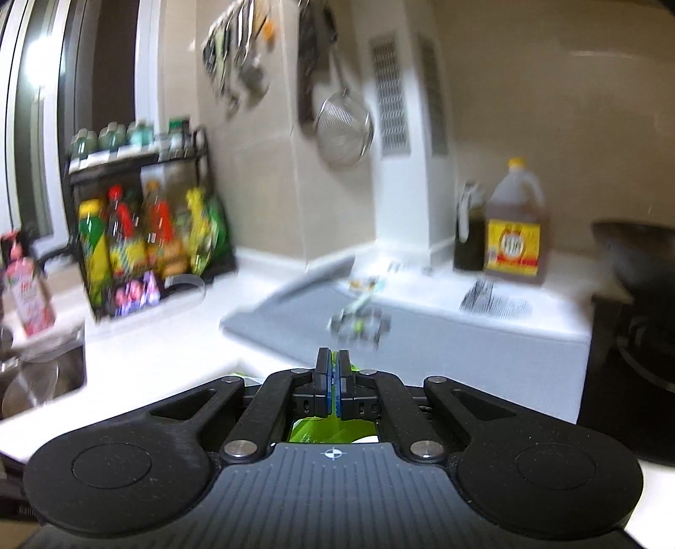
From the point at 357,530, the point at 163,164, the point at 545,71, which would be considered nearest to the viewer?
the point at 357,530

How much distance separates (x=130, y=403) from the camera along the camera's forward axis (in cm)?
31.7

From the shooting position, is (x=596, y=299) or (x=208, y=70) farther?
(x=208, y=70)

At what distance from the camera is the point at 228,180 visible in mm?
761

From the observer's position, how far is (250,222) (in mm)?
735

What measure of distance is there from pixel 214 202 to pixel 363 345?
1.893 ft

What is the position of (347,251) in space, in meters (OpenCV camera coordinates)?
(0.017, -0.073, 0.677)

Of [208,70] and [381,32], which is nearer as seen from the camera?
[381,32]

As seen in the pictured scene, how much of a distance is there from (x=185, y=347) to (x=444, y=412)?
0.47 metres

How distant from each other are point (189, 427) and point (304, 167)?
0.58 metres

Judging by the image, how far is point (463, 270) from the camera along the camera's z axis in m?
0.66

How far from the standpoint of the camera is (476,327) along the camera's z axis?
0.42 m

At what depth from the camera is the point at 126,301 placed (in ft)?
1.98

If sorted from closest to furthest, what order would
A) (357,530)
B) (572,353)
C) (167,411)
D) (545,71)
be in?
(357,530)
(167,411)
(572,353)
(545,71)

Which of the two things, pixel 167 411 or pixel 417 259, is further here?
pixel 417 259

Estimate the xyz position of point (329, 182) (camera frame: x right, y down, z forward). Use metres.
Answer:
(-0.020, -0.211, 0.625)

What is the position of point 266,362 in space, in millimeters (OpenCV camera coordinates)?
(-95, 100, 403)

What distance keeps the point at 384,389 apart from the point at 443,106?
0.75m

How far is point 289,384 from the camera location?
0.293 feet

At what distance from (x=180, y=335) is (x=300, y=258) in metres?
0.28

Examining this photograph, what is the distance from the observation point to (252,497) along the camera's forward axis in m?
0.04

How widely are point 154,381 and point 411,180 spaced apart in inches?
23.95

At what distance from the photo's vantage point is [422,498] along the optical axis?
4.5cm
